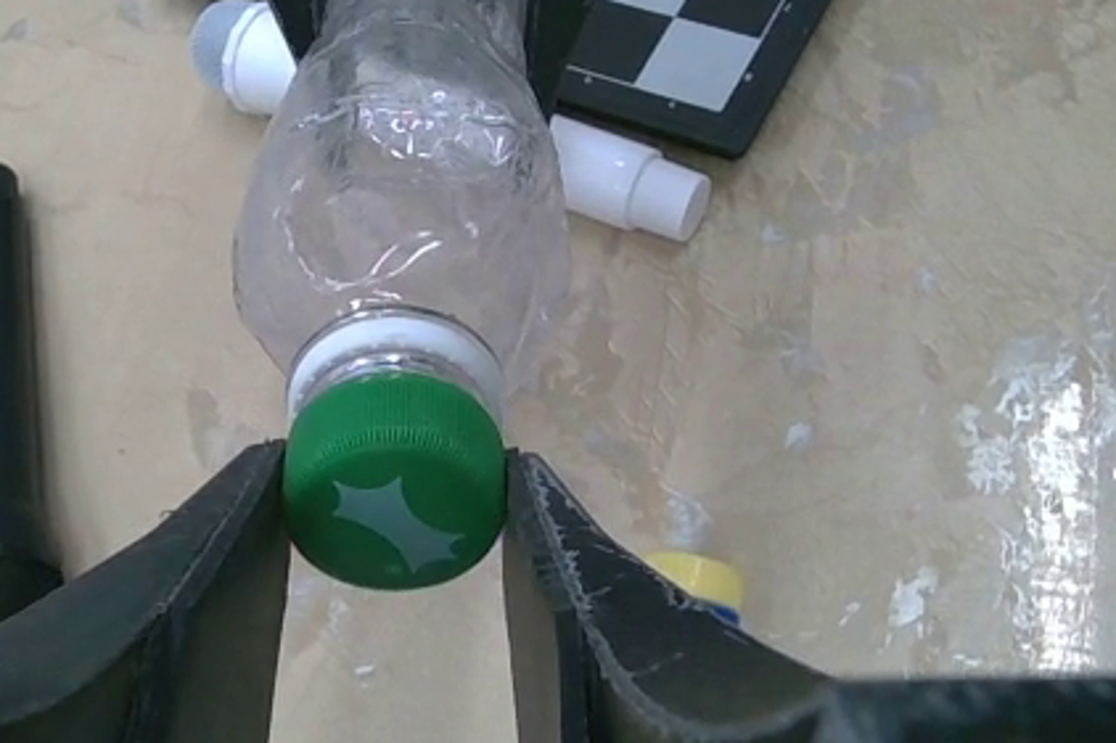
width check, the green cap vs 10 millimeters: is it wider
yes
